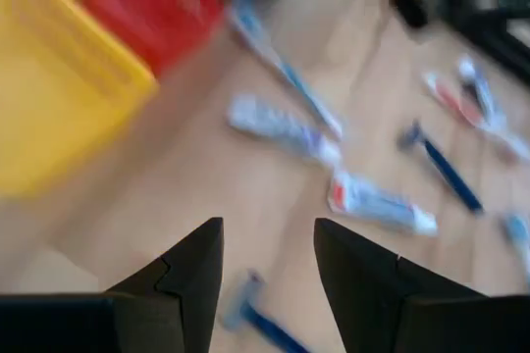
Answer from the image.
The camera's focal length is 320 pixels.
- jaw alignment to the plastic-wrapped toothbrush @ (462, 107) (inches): 10.7 right and 0.2 up
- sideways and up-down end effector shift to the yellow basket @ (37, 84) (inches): 6.3 left and 1.7 up
